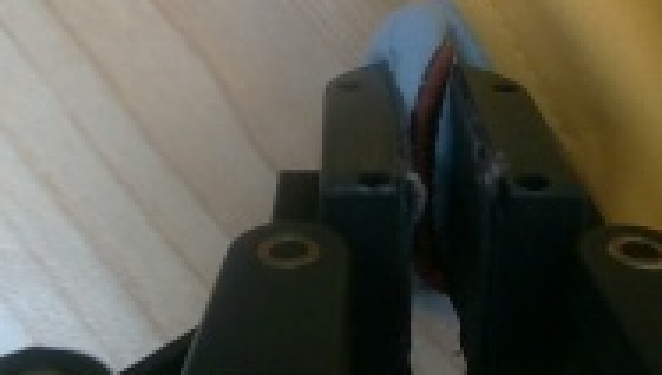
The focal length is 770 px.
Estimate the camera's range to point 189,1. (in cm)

12

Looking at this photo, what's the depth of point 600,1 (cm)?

11

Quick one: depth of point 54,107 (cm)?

12

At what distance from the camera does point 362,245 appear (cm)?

8

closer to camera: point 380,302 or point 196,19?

point 380,302

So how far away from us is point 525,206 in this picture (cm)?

8

